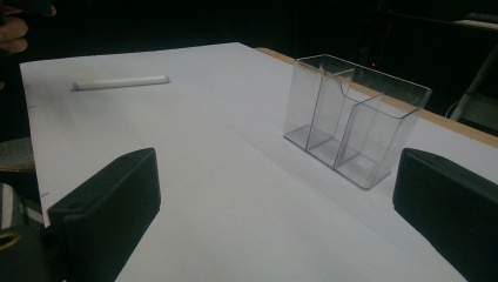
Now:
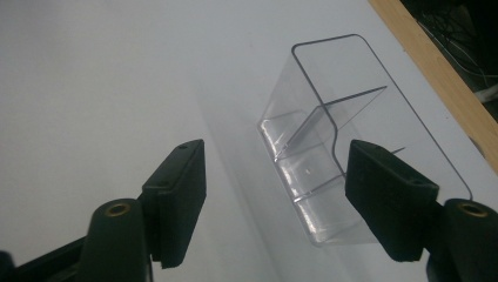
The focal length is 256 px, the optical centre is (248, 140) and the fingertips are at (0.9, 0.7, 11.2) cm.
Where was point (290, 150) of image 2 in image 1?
[312, 144]
